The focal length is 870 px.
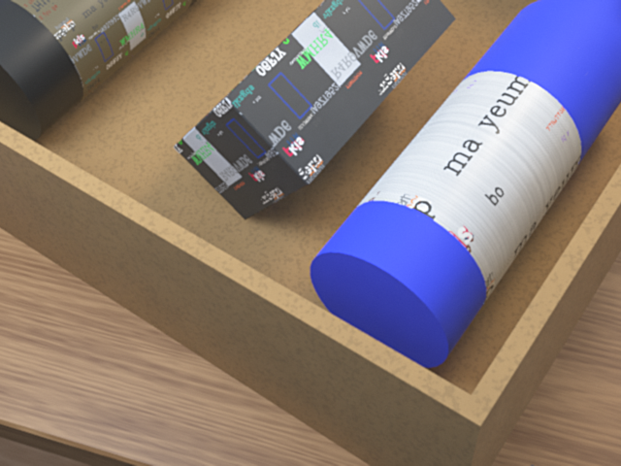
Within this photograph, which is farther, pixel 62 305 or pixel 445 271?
pixel 62 305

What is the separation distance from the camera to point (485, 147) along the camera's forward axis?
1.550 feet

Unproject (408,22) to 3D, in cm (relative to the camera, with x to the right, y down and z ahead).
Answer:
(6.1, -12.9, 53.7)

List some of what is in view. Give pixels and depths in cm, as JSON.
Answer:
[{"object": "bottle", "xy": [477, 179], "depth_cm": 46.2}, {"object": "box", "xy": [309, 97], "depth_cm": 49.4}]

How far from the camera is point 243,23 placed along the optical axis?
674 mm

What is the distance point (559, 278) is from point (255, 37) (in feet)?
1.18

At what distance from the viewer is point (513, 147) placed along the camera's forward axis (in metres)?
0.48

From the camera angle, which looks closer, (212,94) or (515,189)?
(515,189)

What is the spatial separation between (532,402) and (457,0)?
0.34 meters

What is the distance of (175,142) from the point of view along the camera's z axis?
606 mm

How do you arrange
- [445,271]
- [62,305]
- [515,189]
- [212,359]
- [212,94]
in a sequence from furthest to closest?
[212,94] → [62,305] → [212,359] → [515,189] → [445,271]

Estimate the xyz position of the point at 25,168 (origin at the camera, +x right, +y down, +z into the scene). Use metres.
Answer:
(-0.148, -0.034, 0.460)

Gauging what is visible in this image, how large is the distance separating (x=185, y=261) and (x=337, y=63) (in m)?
0.16

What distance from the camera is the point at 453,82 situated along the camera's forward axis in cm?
62.5

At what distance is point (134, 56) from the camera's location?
65.9 centimetres

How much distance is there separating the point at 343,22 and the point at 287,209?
0.409ft

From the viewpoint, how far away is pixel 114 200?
427 mm

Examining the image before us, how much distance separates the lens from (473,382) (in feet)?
1.60
